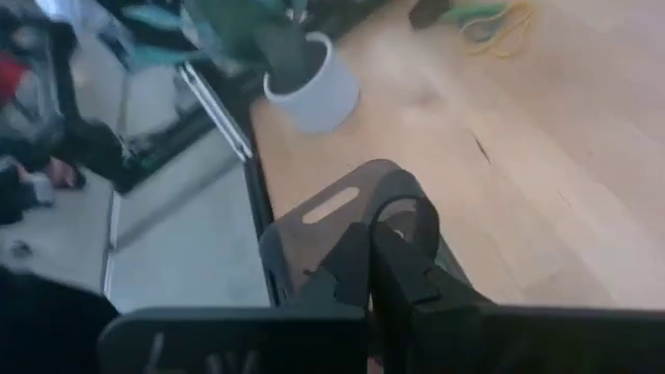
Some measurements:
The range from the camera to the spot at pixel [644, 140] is 25.1cm.
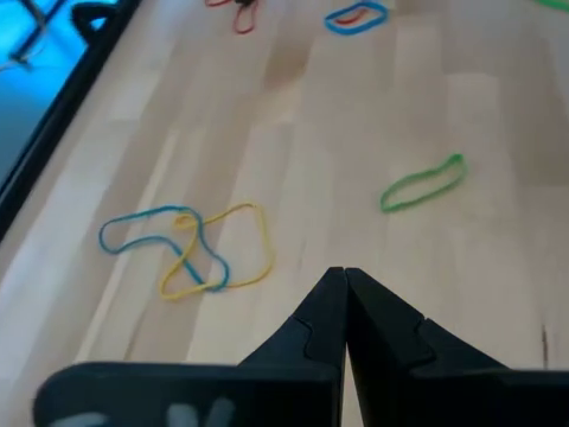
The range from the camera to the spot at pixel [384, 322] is 7.1cm.
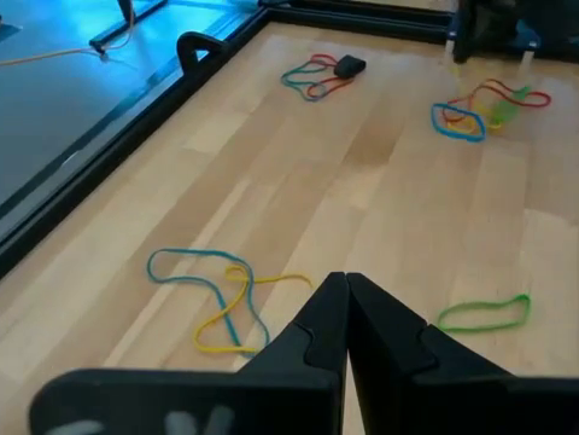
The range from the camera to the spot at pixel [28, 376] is 30.0cm.
